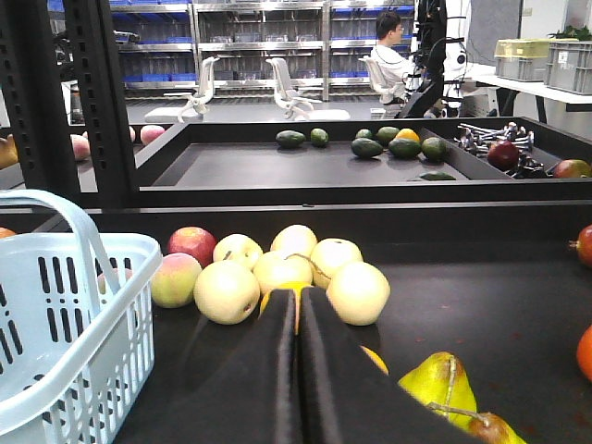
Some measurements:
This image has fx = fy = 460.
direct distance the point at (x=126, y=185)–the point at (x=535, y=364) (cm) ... 71
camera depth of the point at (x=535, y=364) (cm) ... 52
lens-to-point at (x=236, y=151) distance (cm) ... 148
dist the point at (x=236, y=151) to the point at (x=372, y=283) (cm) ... 99
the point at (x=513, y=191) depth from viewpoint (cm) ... 91
